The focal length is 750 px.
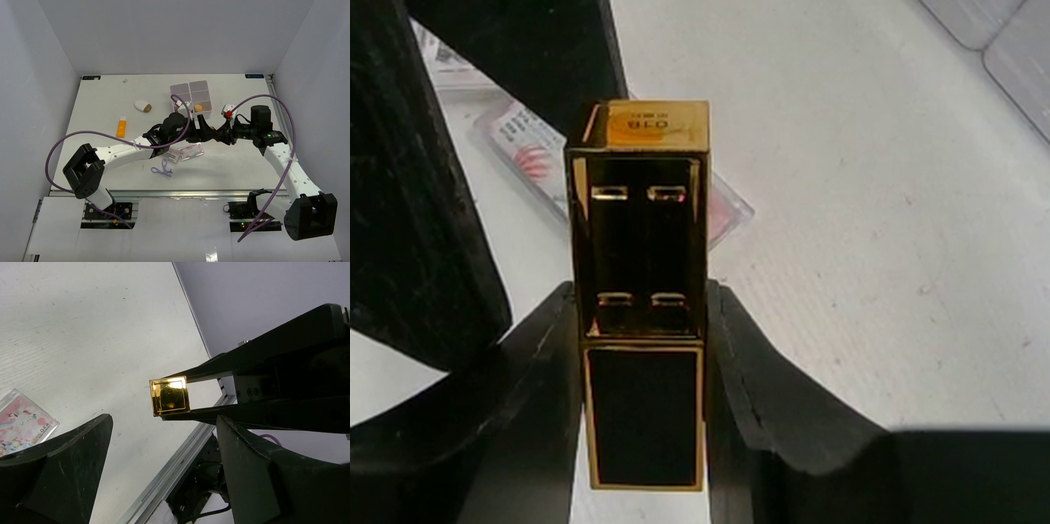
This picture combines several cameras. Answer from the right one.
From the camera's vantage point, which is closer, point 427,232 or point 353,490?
point 353,490

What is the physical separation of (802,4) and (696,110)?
0.243 meters

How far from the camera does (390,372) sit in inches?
12.45

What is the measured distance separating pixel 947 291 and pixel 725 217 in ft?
0.332

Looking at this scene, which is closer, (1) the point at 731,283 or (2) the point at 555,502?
(2) the point at 555,502

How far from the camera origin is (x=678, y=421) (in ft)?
0.457

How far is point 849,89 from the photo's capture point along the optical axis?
1.120 feet

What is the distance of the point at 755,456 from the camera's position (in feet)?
0.223

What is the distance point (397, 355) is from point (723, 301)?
0.230 m

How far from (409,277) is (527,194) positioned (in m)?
0.241

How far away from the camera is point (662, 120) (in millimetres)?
129

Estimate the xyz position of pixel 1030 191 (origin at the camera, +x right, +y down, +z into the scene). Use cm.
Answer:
(14.6, -3.2, 33.2)

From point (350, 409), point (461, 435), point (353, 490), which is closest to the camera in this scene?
point (353, 490)

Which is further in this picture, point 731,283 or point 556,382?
point 731,283

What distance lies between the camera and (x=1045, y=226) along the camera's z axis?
1.079 feet

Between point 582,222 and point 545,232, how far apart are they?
8.10 inches

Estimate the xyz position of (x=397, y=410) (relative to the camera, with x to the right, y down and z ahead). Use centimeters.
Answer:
(-3.5, 1.7, 8.5)

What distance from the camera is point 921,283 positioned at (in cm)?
32.4

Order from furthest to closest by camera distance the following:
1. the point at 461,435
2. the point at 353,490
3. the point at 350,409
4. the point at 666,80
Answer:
the point at 666,80 > the point at 350,409 > the point at 461,435 > the point at 353,490

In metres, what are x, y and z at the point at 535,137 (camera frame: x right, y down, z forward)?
(-0.072, -0.055, 0.323)

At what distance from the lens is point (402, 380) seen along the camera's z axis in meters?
0.316

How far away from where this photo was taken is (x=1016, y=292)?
32.4cm
